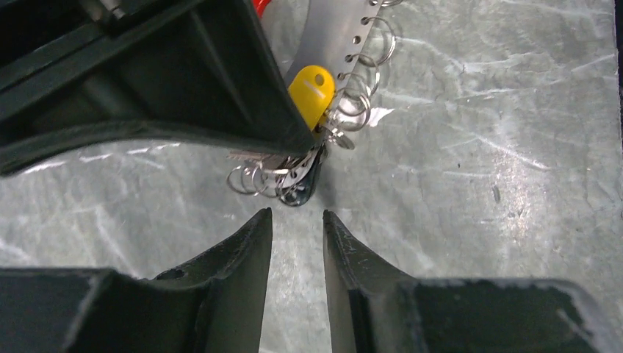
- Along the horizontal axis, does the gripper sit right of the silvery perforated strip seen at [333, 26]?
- nope
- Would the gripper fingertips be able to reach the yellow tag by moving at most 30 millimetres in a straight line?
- nope
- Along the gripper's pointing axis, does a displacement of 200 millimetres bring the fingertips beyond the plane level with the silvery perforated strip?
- yep
